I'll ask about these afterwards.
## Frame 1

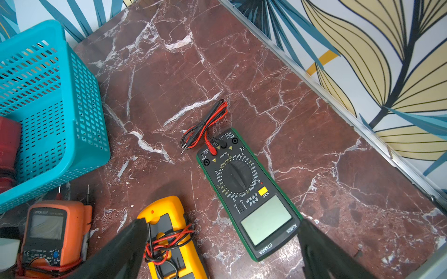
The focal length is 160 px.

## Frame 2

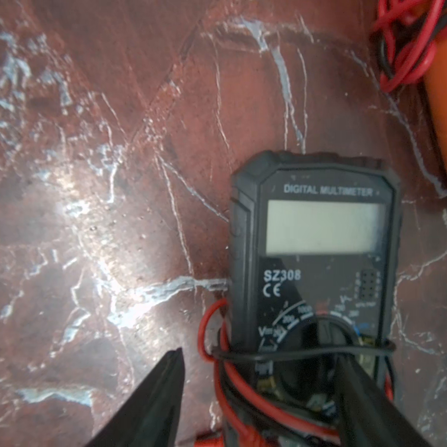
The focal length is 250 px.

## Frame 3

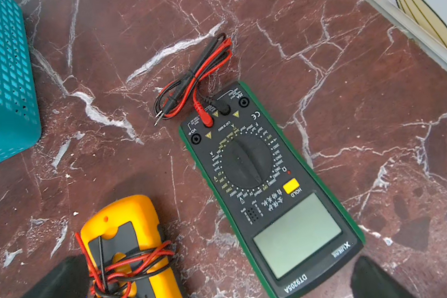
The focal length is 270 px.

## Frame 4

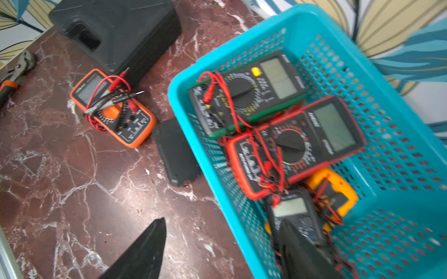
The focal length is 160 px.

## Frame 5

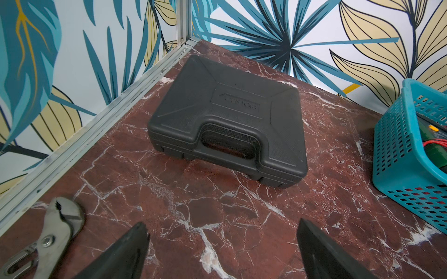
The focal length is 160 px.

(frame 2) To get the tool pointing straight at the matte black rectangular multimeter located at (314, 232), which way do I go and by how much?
right by 0.020 meters, then up by 0.045 meters

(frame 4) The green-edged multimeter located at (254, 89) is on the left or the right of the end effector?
right

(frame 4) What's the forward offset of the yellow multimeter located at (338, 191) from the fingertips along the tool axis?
0.119 meters

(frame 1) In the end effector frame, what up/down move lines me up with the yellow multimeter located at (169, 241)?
down by 0.131 meters

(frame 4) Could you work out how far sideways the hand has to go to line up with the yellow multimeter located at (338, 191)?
right by 0.180 meters

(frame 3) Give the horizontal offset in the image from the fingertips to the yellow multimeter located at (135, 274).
left by 0.066 meters

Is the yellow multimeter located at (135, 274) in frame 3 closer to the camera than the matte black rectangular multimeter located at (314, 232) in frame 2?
no

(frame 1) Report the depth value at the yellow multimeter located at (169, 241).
0.219 meters

